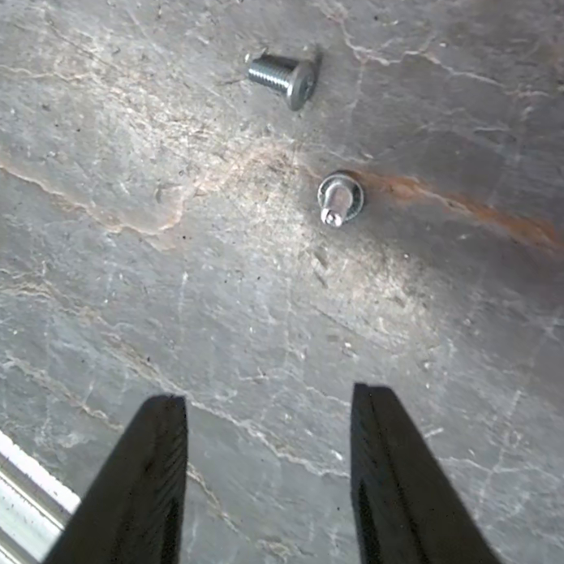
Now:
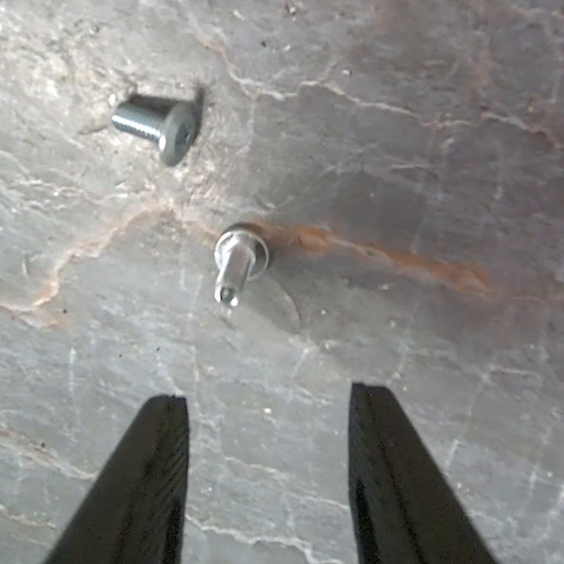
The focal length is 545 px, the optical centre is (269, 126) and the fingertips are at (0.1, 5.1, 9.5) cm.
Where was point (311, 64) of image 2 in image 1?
[414, 37]
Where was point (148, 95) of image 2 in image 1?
[276, 55]
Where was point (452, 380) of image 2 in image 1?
[518, 330]
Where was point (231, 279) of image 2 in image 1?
[329, 219]
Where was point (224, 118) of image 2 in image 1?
[337, 78]
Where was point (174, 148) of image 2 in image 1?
[296, 100]
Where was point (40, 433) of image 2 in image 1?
[148, 348]
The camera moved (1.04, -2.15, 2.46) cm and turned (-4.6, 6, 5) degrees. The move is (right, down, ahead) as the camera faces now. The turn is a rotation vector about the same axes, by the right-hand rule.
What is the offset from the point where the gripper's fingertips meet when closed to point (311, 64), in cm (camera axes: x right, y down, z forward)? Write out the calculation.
In image 1: (414, 37)
Lens distortion: small
Corrected for the turn = (414, 37) rotated by (4.6, -6, -5) degrees = (346, -16)
Disparity in y = -16 - 64 = -80 px
Pixels from centre = -16 - 126 = -142 px
Depth = (focal length * move down - pixels from centre * move ahead) / disparity = (545 * (-2.15) - (-142) * 2.46) / (-80) = (-1171.75 - (-349.32)) / (-80) = -822.43 / (-80) = 10.3 cm
Right of the camera = (x - centre x) * depth / focal length = (311 - 269) * 10.3 / 545 = 0.8 cm
Down from the camera = (y - centre y) * depth / focal length = (64 - 126) * 10.3 / 545 = -1.2 cm
Offset = (right, down, depth) - fingertips = (0.8, -1.2, 10.3) - (0.1, 5.1, 9.5) = (0.7, -6.3, 0.8) cm
Between the fingers? no
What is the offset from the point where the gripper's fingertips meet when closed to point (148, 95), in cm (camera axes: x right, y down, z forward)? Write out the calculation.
In image 1: (276, 55)
Lens distortion: small
Corrected for the turn = (276, 55) rotated by (4.6, -6, -5) degrees = (210, 12)
Disparity in y = 12 - 95 = -83 px
Pixels from centre = 12 - 126 = -114 px
Depth = (focal length * move down - pixels from centre * move ahead) / disparity = (545 * (-2.15) - (-114) * 2.46) / (-83) = (-1171.75 - (-280.44)) / (-83) = -891.31 / (-83) = 10.7 cm
Right of the camera = (x - centre x) * depth / focal length = (148 - 269) * 10.7 / 545 = -2.4 cm
Down from the camera = (y - centre y) * depth / focal length = (95 - 126) * 10.7 / 545 = -0.6 cm
Offset = (right, down, depth) - fingertips = (-2.4, -0.6, 10.7) - (0.1, 5.1, 9.5) = (-2.5, -5.7, 1.2) cm
Between the fingers? no
